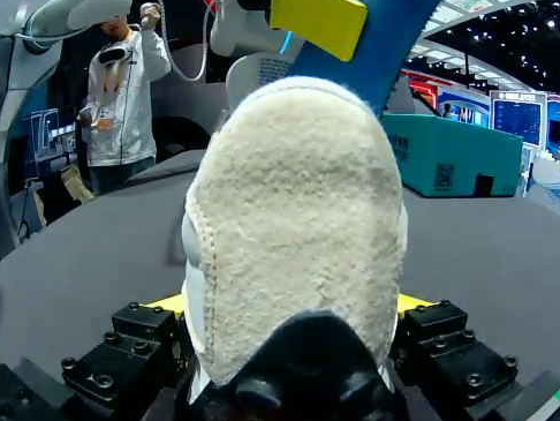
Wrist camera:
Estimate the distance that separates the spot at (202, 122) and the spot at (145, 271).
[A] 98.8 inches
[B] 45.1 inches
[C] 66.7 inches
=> A
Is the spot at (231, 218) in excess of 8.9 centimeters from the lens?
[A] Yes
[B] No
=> B
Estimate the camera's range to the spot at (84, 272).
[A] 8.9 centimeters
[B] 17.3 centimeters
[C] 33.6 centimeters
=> B
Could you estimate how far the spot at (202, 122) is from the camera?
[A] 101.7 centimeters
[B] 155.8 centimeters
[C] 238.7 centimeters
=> C
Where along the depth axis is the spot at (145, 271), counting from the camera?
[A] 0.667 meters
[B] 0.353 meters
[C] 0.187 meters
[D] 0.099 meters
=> C
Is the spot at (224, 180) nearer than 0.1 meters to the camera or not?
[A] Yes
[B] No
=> A
